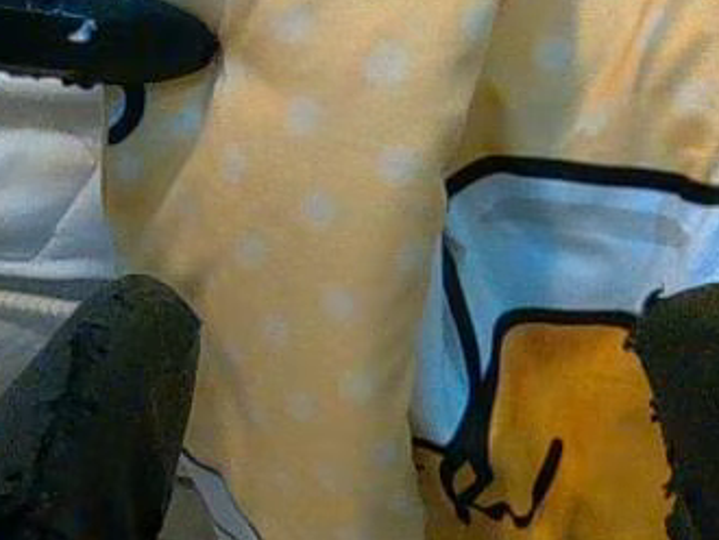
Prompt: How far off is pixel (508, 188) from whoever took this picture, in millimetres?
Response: 278 mm.

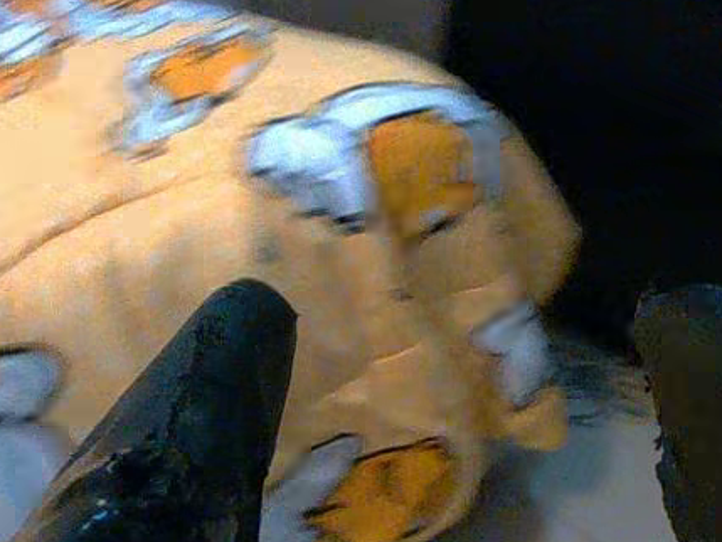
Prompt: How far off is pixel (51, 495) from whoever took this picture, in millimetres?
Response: 63 mm.

